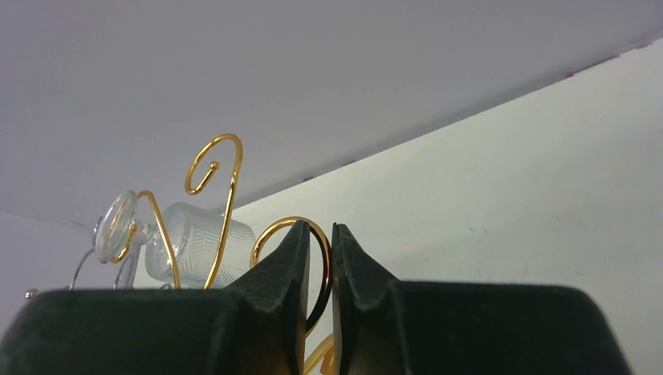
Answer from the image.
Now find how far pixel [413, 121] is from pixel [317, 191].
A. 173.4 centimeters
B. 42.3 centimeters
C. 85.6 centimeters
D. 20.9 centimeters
D
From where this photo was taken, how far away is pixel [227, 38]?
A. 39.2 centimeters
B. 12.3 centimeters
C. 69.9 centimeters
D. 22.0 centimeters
A
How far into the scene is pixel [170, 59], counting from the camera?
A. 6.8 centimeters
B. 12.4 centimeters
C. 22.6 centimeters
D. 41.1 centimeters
D
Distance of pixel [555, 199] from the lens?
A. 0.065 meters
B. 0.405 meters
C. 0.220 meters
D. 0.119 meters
B
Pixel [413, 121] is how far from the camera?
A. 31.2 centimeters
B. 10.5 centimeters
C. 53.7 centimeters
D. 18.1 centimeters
C
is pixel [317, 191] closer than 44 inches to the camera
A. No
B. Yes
B
